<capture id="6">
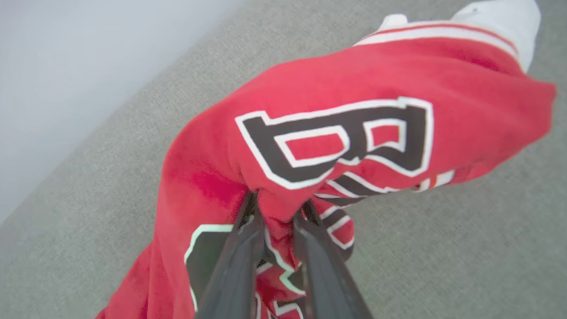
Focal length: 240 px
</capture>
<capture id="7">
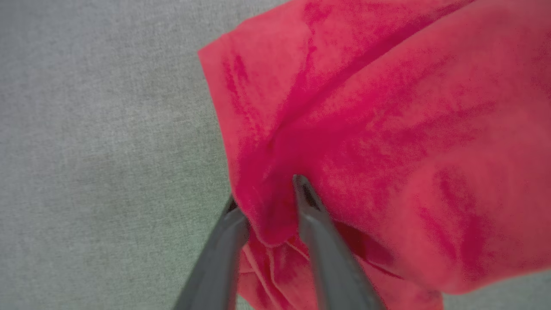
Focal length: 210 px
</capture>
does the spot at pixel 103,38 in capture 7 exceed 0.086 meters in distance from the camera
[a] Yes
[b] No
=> a
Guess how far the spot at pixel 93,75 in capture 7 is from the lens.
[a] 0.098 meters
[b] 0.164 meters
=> b
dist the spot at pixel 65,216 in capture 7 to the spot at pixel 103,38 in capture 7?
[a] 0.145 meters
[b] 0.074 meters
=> a
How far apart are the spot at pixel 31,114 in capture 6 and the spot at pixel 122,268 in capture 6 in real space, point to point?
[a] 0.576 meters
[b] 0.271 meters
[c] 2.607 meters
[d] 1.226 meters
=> b
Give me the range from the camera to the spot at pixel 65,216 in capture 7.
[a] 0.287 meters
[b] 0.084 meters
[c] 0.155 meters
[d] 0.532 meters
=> c
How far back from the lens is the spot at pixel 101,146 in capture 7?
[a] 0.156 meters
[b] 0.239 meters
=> a
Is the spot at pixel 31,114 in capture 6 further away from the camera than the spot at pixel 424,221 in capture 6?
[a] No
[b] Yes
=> b
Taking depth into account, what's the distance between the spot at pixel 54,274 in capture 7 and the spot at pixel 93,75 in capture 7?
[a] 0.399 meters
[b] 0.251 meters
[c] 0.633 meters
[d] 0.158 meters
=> d
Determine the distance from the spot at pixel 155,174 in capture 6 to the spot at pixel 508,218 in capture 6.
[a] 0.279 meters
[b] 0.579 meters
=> a
